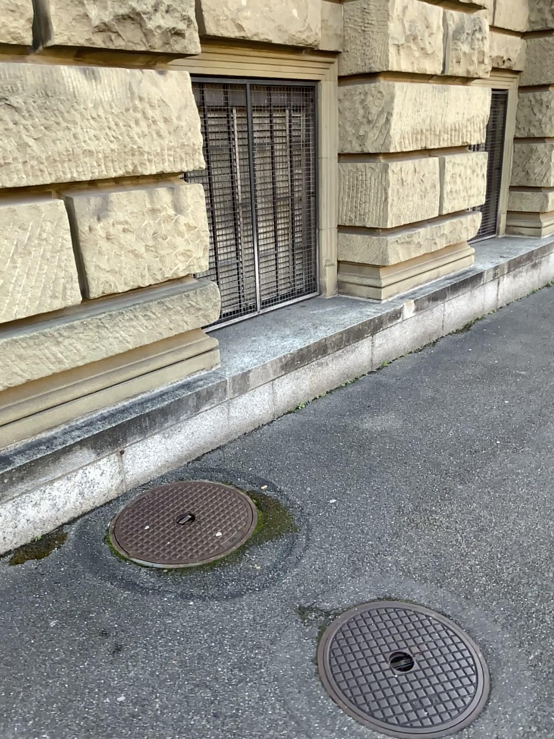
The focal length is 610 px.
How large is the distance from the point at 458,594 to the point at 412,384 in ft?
6.75

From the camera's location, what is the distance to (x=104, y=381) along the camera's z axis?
291cm

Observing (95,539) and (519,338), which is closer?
(95,539)

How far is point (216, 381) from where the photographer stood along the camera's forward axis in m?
3.28

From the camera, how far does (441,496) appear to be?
2.88m

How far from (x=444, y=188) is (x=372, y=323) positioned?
1.50 meters

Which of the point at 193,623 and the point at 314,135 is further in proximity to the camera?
the point at 314,135

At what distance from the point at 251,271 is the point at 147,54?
1.83m

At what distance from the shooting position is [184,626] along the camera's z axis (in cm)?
212

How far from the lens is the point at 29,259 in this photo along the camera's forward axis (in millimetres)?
2447

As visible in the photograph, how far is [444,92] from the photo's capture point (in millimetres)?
4668

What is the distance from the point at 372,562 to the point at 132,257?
1.73 metres

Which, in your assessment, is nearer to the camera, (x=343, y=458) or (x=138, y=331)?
(x=138, y=331)

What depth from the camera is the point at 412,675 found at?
194cm

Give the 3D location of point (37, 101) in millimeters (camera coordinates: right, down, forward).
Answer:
(-925, -1010, 2367)

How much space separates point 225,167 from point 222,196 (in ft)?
0.60

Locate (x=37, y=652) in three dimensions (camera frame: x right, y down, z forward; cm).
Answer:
(-79, 97, 202)

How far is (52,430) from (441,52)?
3854 mm

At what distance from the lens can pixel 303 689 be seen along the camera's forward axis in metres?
1.89

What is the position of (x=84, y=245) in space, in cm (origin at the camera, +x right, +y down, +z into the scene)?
(-83, -50, 265)

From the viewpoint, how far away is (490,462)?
317cm

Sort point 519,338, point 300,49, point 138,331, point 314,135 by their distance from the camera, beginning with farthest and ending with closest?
point 519,338 > point 314,135 > point 300,49 > point 138,331

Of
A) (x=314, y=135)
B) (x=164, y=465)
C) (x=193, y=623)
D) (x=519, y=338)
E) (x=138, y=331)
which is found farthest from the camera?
(x=519, y=338)
